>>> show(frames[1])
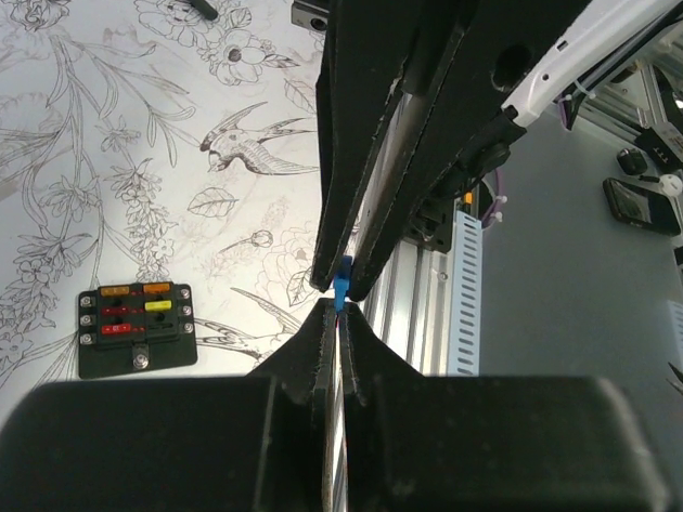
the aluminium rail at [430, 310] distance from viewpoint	45.5 centimetres
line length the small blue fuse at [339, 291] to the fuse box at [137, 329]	25.3 centimetres
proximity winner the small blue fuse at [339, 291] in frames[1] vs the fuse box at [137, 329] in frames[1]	the small blue fuse
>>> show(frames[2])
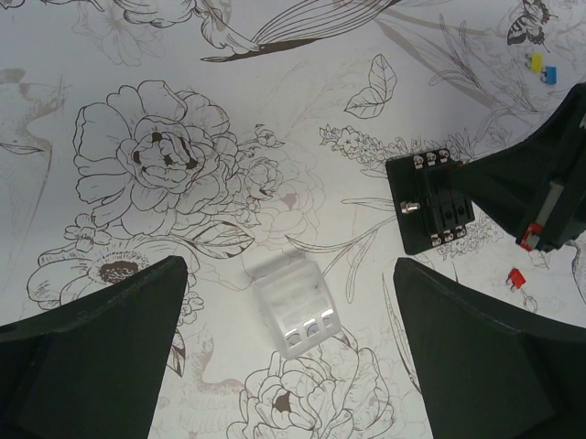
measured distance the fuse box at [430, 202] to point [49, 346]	28.8 centimetres
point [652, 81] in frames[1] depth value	88.7 centimetres
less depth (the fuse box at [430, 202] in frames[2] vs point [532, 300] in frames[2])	the fuse box at [430, 202] in frames[2]
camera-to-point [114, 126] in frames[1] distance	41.1 centimetres
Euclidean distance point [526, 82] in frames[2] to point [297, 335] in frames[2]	36.0 centimetres
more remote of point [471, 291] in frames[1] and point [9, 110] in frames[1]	point [471, 291] in frames[1]
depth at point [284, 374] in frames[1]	8.1 centimetres
